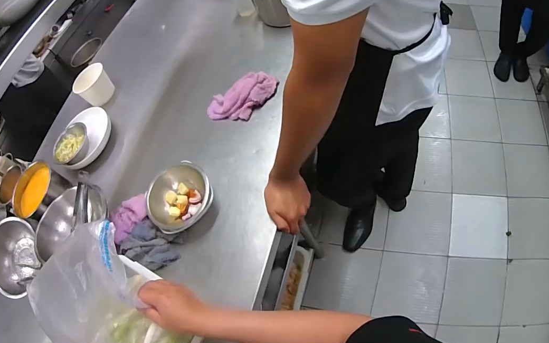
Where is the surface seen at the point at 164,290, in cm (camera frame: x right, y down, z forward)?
(-17.4, 19.8, 48.2)

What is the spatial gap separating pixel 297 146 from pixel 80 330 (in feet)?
1.638

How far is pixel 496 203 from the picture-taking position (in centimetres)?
139.0

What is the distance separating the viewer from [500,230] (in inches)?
51.65

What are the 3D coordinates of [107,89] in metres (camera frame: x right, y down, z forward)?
(-0.611, -0.292, 1.050)

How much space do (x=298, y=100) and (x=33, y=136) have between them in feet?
7.061

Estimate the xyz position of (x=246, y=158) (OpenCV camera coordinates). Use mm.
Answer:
(-66, -31, 778)

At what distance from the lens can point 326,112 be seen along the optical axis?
51.8 centimetres

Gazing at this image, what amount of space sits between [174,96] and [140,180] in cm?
30.8

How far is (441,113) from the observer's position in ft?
5.737

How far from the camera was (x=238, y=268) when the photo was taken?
65.6cm

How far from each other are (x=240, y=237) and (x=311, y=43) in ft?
1.451

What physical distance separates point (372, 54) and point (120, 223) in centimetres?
69.2

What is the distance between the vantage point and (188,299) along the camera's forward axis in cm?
48.1

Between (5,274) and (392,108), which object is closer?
(392,108)

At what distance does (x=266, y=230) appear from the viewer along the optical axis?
0.679 m

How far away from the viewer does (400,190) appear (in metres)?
1.373

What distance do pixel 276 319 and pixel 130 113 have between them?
2.742 ft

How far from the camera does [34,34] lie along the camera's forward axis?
0.424 metres
